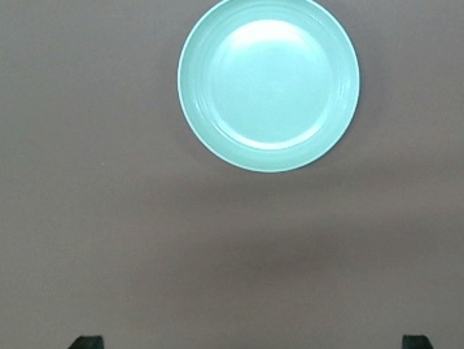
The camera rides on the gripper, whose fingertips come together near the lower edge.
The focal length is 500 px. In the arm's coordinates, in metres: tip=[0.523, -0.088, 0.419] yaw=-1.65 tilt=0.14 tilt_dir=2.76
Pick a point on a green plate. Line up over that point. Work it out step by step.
Green plate: at (270, 75)
Going straight down, the gripper lands at: (292, 129)
Error right in the picture: about -0.024 m
Error up in the picture: about 0.060 m
Picture right, in the arm's axes = (cos(yaw), sin(yaw)) = (cos(-1.65), sin(-1.65)) = (-0.079, -0.997)
Picture up, in the arm's axes = (-sin(yaw), cos(yaw)) = (0.997, -0.079)
Move = error right * picture right + error up * picture up = -0.024 * (-0.079, -0.997) + 0.060 * (0.997, -0.079) = (0.062, 0.019) m
Target = tip + move = (0.523, -0.088) + (0.062, 0.019) = (0.585, -0.069) m
Length of the move = sqrt(0.062^2 + 0.019^2) = 0.065 m
Lined up already (within 0.02 m)? 0.065 >= 0.02, so no
